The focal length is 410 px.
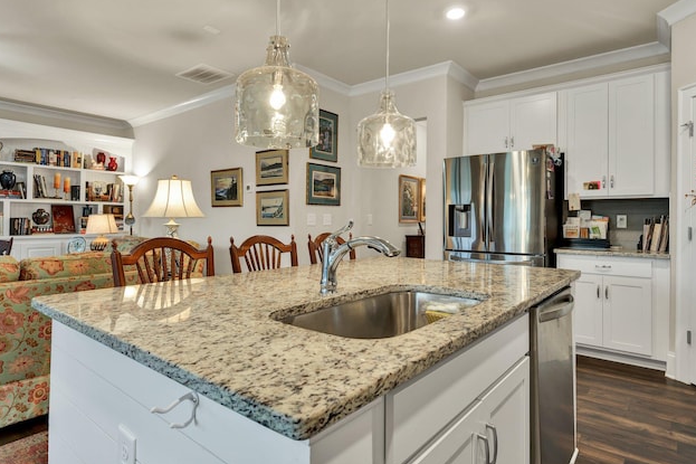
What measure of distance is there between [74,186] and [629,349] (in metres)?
6.71

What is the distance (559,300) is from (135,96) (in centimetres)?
499

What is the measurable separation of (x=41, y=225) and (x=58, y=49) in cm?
289

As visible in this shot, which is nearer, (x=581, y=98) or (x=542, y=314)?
(x=542, y=314)

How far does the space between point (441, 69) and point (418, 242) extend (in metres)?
2.34

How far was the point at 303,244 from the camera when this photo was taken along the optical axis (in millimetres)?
4114

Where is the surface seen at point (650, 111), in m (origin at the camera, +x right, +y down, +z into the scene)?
(2.36, -0.94, 3.23)

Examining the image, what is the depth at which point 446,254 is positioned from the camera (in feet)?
12.5

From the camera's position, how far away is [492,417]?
3.69 ft

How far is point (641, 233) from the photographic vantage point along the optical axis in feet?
11.7

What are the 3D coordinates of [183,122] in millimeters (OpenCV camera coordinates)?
(-2064, -1376, 5160)

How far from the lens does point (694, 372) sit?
2791 mm

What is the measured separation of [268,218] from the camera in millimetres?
4205

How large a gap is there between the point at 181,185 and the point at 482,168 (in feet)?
9.17

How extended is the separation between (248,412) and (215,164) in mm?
4529

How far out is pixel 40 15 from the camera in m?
2.91

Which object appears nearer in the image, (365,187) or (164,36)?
(164,36)

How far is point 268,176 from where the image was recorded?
13.7 ft

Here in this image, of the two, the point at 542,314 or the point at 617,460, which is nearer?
the point at 542,314

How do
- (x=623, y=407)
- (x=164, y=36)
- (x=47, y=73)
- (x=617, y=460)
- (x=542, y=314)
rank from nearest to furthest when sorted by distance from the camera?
(x=542, y=314)
(x=617, y=460)
(x=623, y=407)
(x=164, y=36)
(x=47, y=73)

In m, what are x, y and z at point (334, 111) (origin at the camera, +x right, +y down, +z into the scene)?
(-0.14, -1.26, 4.31)

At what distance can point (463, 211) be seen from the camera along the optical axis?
3722mm

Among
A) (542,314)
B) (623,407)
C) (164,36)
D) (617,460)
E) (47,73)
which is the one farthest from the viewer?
(47,73)
